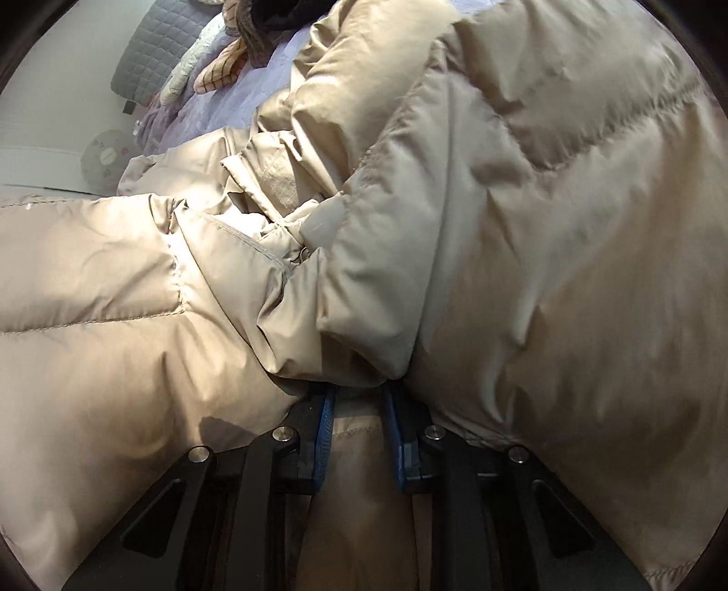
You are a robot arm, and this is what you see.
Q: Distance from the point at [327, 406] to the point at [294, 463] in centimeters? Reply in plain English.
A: 2.7cm
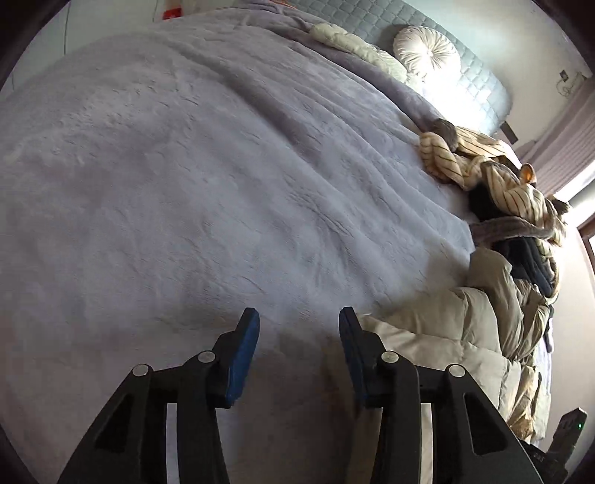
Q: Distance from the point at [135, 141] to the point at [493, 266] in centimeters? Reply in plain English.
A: 39.1cm
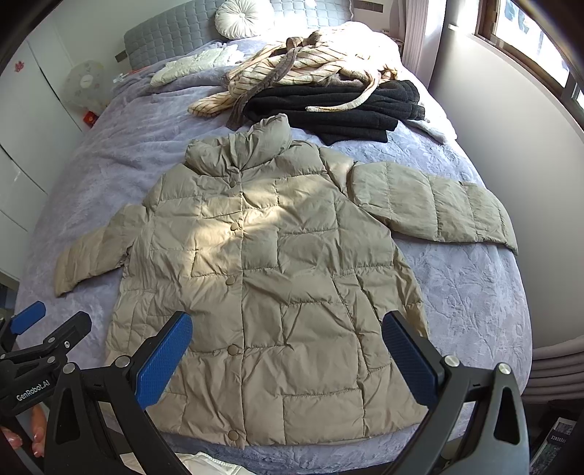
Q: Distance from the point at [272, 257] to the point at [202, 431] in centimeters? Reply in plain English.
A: 27.9cm
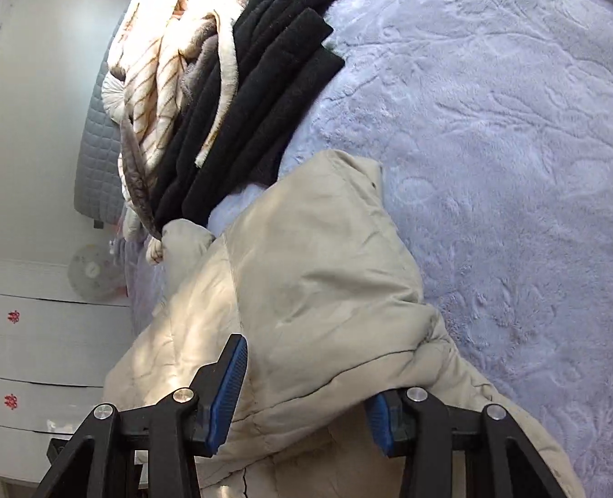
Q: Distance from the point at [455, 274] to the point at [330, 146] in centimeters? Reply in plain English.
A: 13.4cm
